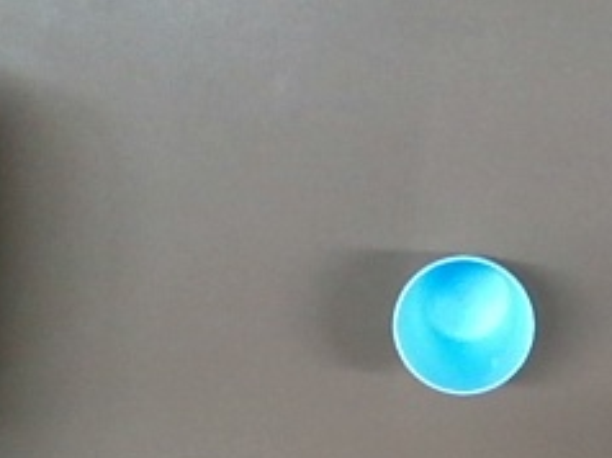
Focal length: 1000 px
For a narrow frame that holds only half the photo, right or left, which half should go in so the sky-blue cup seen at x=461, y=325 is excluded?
left

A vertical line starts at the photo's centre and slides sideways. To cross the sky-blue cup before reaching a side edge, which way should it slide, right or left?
right

